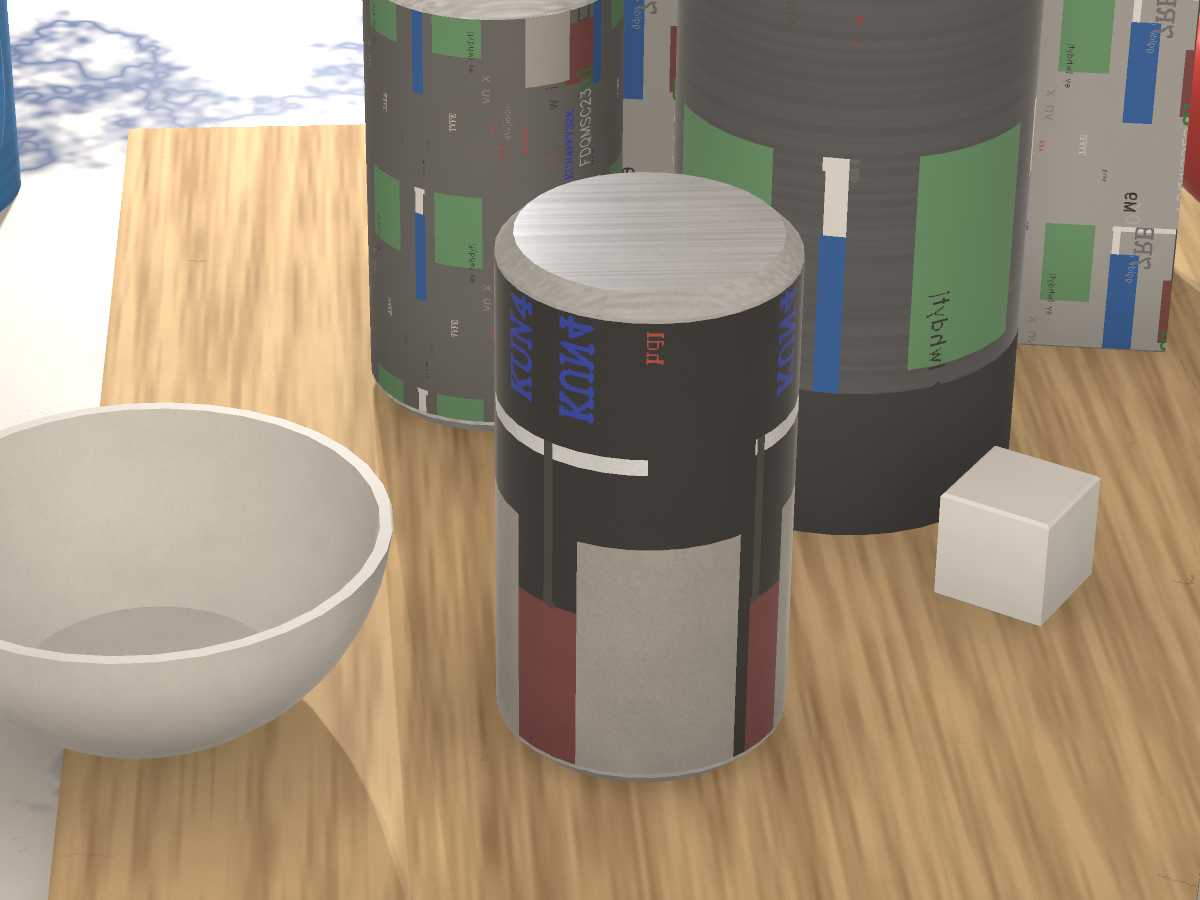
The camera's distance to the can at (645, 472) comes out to 75 cm.
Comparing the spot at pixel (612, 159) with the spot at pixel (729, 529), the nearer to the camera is the spot at pixel (729, 529).
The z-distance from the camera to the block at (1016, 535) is 84 cm.
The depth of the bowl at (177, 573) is 85 cm.
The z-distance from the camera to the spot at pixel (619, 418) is 74 cm.
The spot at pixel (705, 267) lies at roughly 74 cm from the camera.
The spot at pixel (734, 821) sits 78 cm from the camera.
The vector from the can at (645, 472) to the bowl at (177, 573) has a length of 15 cm.
